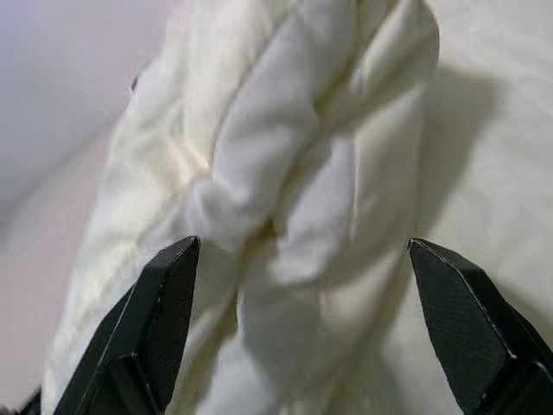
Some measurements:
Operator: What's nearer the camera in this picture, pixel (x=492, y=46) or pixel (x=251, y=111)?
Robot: pixel (x=251, y=111)
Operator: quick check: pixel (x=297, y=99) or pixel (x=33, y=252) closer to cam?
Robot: pixel (x=297, y=99)
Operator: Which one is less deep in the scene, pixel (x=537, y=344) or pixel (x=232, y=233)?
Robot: pixel (x=537, y=344)
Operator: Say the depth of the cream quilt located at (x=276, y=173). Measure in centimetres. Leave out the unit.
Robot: 10.6
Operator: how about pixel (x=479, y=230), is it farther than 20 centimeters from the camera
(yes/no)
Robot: No.
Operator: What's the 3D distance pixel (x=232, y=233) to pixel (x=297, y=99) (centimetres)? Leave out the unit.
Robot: 4.6
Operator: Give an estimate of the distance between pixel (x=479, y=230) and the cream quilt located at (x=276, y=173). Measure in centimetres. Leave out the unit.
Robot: 11.0
